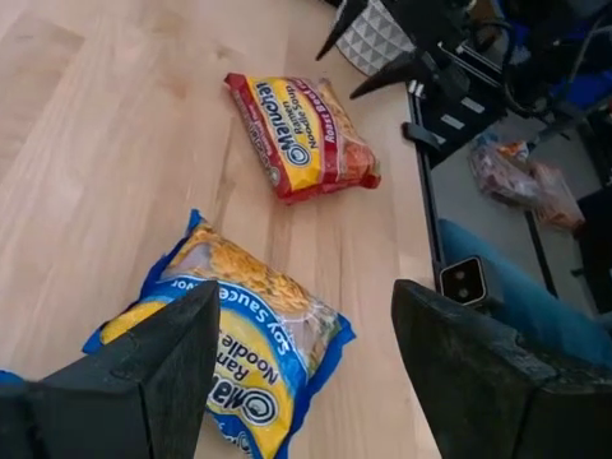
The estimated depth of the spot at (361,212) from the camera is 41.0 cm.
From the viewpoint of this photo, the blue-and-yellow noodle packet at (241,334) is 23.1 cm away.
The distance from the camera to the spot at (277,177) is 34.2 cm.
